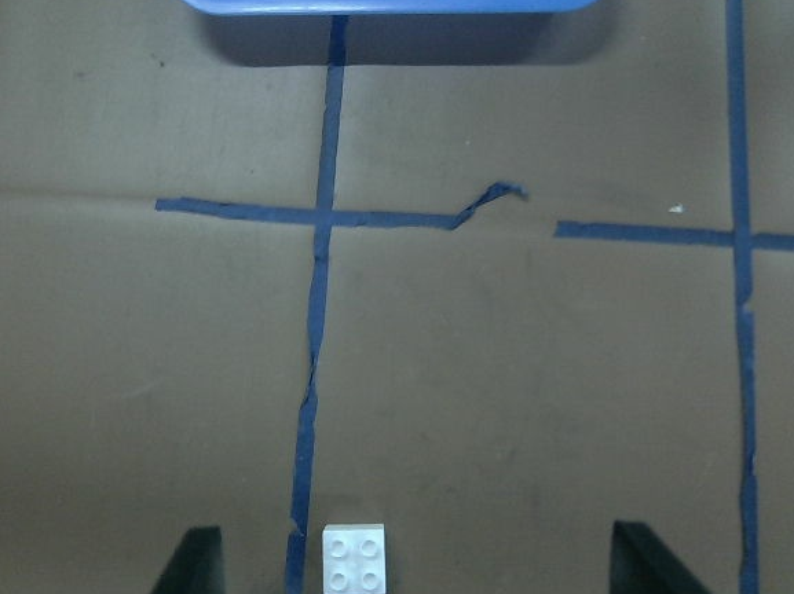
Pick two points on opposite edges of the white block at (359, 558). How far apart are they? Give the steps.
Real span ≈ 3.1 cm
Edge pixels: (324, 560), (384, 558)
Span in the image = sqrt((384 - 324)^2 + (560 - 558)^2) = 60 px
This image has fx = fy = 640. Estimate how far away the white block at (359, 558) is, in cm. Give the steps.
Depth = focal length * real span / span in the image = 640 * 3.1 / 60 = 33.1 cm
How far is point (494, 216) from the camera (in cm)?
37.1
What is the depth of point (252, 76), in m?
0.394
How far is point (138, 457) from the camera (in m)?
0.359
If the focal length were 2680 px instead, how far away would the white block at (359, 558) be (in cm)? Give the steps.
Depth = focal length * real span / span in the image = 2680 * 3.1 / 60 = 138.5 cm
